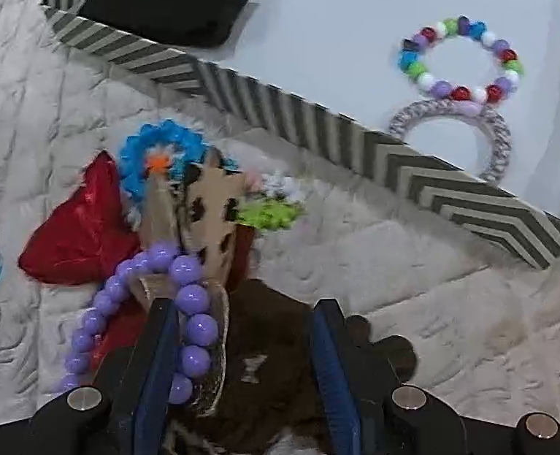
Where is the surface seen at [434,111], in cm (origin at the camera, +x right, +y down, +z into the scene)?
(7.5, -5.5, 20.4)

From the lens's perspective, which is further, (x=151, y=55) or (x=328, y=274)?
(x=151, y=55)

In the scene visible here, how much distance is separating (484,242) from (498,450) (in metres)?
0.119

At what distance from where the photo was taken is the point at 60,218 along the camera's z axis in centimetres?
17.9

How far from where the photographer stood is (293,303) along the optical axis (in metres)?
0.149

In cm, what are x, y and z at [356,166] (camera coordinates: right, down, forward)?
(3.3, -2.6, 19.1)

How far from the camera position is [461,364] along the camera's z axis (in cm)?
15.4

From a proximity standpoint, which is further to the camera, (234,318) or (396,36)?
(396,36)

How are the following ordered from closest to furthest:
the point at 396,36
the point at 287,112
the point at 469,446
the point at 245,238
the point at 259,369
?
the point at 469,446 → the point at 259,369 → the point at 245,238 → the point at 287,112 → the point at 396,36

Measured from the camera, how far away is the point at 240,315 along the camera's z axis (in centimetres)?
14.2

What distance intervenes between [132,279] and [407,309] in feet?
0.332

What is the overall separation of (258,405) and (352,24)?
211mm

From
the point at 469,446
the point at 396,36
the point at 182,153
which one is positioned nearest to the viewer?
the point at 469,446

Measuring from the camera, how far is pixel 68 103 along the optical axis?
0.787ft

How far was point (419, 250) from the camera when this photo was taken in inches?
7.01

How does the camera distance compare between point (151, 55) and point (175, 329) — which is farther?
point (151, 55)

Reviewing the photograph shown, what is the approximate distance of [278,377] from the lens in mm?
136

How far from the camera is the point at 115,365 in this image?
0.288ft

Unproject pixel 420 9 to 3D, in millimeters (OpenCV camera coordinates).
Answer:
(89, -131, 245)

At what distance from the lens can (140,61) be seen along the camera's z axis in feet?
0.733

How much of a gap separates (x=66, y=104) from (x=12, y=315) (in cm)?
13.3

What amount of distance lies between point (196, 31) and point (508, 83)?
17.0 centimetres

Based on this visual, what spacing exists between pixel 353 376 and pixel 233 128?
0.156 meters
